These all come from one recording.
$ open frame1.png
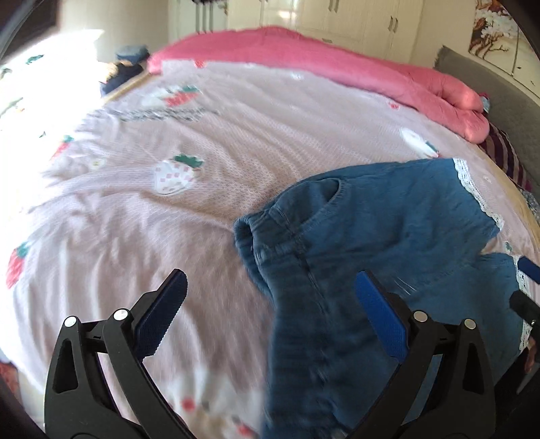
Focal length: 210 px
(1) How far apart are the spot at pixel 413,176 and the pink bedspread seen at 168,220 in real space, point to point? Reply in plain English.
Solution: The pink bedspread seen at 168,220 lies at a distance from the spot at pixel 413,176 of about 33.9 centimeters.
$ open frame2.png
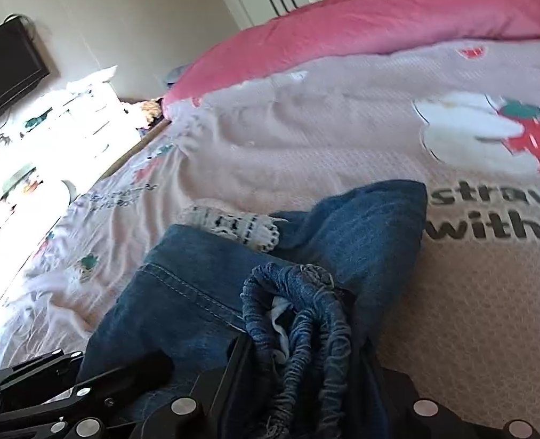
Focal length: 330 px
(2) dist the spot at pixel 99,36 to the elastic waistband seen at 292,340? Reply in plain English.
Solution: The actual distance between the spot at pixel 99,36 and the elastic waistband seen at 292,340 is close to 248.0 centimeters.
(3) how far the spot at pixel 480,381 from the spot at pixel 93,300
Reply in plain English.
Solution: Measured point to point, the spot at pixel 480,381 and the spot at pixel 93,300 are 34.7 centimeters apart.
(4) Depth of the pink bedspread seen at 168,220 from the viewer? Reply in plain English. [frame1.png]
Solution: The photo places the pink bedspread seen at 168,220 at a depth of 18.5 centimeters.
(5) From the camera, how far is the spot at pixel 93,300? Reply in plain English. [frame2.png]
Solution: The spot at pixel 93,300 appears at a camera distance of 30.9 centimeters.
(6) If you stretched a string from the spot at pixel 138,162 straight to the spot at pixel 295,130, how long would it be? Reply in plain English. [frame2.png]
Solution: The straight-line distance between the spot at pixel 138,162 and the spot at pixel 295,130 is 45.6 centimeters.
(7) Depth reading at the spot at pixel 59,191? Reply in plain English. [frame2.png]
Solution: The z-distance from the camera to the spot at pixel 59,191 is 129.2 centimeters.
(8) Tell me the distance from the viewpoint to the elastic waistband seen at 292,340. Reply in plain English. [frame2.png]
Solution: The distance between the camera and the elastic waistband seen at 292,340 comes out to 10.0 centimeters.
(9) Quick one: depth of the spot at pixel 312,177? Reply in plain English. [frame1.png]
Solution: Measured from the camera, the spot at pixel 312,177 is 24.2 centimeters away.
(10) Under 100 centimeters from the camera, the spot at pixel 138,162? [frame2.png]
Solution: yes
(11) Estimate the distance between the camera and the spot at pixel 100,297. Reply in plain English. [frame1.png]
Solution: Along the camera's viewing axis, the spot at pixel 100,297 is 12.3 centimeters out.
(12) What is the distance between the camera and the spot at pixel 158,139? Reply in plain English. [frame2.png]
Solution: The camera is separated from the spot at pixel 158,139 by 75.9 centimeters.
